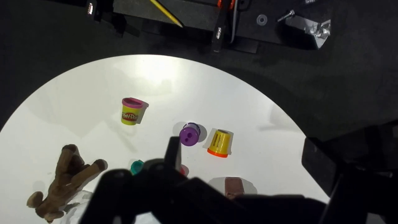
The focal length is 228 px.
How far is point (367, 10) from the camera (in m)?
1.201
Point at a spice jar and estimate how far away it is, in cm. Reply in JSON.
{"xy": [234, 186], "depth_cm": 52.6}
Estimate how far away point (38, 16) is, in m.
1.367
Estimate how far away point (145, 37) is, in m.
1.335
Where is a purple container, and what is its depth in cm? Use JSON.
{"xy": [189, 136], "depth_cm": 52.4}
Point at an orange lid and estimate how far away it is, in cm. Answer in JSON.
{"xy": [217, 154], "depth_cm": 53.5}
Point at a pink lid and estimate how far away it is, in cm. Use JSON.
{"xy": [136, 105], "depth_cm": 53.1}
